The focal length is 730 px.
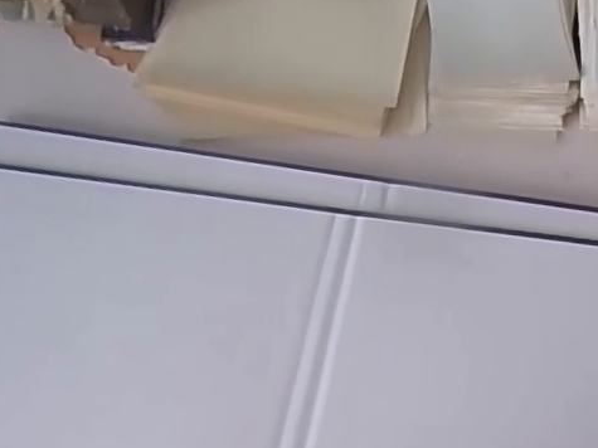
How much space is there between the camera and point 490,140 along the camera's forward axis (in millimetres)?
446

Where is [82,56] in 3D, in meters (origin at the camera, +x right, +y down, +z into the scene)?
(-0.140, -0.113, 0.532)

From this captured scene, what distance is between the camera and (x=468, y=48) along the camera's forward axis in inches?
17.14

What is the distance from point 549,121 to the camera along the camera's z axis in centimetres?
44.1

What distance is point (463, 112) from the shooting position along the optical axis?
1.487 feet

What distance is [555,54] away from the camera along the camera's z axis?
16.61 inches

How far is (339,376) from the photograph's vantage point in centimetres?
37.6

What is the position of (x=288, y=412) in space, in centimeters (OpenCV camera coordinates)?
(-0.2, 9.6, 37.1)

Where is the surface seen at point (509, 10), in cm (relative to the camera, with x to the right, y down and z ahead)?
(13.3, -13.1, 44.0)

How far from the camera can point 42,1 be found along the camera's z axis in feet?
1.650

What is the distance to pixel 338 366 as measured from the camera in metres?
0.378

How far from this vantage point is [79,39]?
0.542 meters
